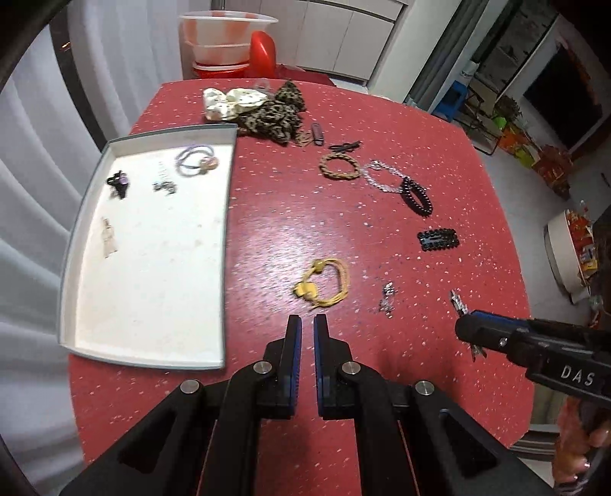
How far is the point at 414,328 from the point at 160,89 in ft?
2.072

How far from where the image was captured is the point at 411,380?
23.2cm

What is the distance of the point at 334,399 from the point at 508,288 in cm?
43.9

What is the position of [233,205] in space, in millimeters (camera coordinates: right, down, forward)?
(-88, -65, 264)

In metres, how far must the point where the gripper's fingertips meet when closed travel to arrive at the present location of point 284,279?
0.119

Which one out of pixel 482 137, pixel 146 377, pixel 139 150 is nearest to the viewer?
pixel 146 377

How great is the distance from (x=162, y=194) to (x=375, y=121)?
1.270 feet

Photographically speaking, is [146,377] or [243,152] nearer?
[146,377]

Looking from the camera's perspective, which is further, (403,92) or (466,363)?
(403,92)

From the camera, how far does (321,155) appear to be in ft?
1.045

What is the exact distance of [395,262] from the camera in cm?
27.9

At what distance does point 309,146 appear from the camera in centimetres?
32.1

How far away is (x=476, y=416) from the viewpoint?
22.5 centimetres

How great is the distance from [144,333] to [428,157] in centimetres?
52.0

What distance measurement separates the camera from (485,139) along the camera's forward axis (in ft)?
5.326

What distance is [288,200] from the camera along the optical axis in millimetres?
280

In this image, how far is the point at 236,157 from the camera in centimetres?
29.0

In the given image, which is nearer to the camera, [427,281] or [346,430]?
[346,430]

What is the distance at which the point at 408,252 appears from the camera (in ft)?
0.950

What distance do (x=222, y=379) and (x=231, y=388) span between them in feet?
0.539

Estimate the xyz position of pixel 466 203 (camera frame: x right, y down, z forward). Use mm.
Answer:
(295, -106, 357)

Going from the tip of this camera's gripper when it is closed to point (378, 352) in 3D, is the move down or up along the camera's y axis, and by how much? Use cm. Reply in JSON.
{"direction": "down", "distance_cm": 6.6}

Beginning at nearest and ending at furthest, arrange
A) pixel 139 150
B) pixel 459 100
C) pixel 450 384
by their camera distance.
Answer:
pixel 450 384 < pixel 139 150 < pixel 459 100

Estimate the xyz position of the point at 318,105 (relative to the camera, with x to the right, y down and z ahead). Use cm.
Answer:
(2.1, -28.7, 37.0)

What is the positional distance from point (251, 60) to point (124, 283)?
78.2cm

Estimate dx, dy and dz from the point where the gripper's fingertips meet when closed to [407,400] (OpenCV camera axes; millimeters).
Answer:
(33, 10, -69)

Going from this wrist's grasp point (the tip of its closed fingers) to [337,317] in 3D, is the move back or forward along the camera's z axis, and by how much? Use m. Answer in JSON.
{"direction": "forward", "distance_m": 0.112}
